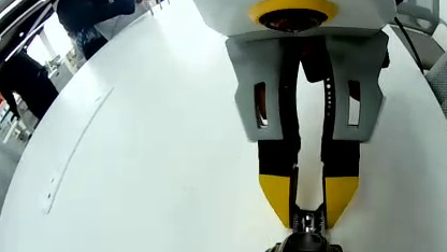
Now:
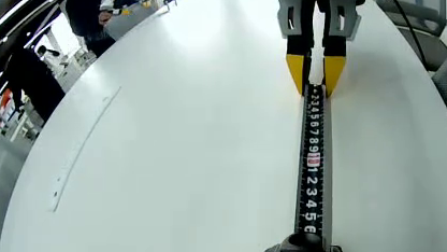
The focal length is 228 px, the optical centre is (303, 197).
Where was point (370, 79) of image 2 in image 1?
hidden
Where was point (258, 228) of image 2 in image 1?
[254, 231]
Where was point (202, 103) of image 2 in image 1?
[195, 106]
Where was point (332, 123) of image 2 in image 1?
hidden
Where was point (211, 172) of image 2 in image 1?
[205, 175]
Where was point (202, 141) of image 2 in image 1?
[196, 144]
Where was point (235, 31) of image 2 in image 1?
hidden
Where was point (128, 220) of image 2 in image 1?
[123, 224]
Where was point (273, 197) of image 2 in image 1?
hidden
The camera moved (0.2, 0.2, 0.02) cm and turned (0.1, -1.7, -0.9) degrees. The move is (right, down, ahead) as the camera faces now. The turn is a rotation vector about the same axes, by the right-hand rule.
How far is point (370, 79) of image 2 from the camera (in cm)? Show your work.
In image 1: hidden, so can't triangulate
Estimated depth: about 26.2 cm
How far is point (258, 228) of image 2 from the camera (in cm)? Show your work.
In image 1: (254, 231)
Lens distortion: small
With the camera's turn undone = (254, 231) rotated by (-0.1, 1.7, 0.9) degrees = (260, 230)
Shift in x = 260 - 258 = 2 px, too small to triangulate
Estimated depth: about 18.0 cm
